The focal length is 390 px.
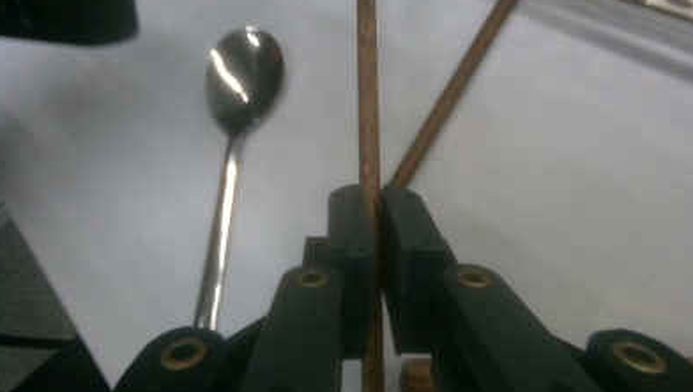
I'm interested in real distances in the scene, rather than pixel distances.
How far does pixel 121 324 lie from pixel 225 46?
0.395 ft

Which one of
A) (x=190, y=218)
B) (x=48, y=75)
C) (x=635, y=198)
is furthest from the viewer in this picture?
(x=48, y=75)

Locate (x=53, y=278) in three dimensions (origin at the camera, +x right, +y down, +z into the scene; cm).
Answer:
(-11.5, 3.2, 14.8)

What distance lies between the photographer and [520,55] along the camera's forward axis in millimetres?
161

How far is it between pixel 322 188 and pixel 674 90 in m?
0.135

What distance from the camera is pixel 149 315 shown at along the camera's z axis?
135 mm

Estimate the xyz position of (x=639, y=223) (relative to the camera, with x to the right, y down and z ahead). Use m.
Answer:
(0.093, 0.009, 0.124)

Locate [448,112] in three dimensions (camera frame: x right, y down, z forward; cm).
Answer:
(4.0, -3.4, 15.4)

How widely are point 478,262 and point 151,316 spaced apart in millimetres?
114

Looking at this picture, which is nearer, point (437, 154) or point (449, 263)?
point (449, 263)

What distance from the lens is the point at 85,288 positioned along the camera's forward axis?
0.144m

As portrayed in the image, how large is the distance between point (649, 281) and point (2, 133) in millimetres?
279

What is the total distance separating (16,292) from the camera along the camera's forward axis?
2.951 ft

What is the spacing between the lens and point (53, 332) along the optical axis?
0.840 meters

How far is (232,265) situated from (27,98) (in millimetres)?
160

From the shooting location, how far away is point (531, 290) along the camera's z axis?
0.120 metres

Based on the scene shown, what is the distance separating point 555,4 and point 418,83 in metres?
0.074

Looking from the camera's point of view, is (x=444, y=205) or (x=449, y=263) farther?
(x=444, y=205)

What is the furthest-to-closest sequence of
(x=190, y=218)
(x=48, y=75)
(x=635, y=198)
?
(x=48, y=75) > (x=190, y=218) > (x=635, y=198)

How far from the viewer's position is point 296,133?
0.161 m

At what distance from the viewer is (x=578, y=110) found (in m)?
0.145

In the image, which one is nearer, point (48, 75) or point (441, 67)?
point (441, 67)

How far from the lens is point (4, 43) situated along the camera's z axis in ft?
0.725
